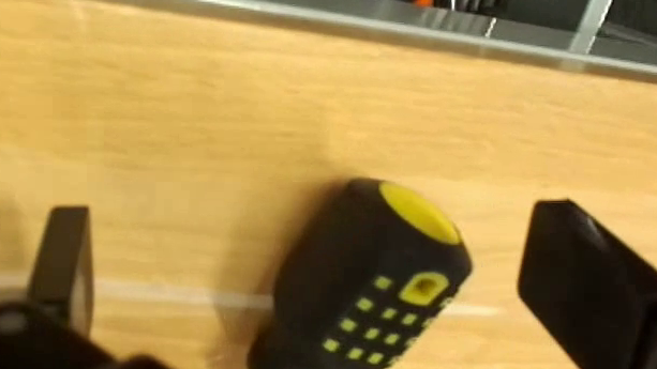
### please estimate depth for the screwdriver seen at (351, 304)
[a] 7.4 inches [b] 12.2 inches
a

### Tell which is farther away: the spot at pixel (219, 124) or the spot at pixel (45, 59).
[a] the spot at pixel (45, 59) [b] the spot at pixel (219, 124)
b

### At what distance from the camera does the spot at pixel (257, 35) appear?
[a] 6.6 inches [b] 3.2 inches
a

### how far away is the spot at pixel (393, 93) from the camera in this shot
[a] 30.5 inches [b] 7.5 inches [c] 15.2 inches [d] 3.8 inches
b

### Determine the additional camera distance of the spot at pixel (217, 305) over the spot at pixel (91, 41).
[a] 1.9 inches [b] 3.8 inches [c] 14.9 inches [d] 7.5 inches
a

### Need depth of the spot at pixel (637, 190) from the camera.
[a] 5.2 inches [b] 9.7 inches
b

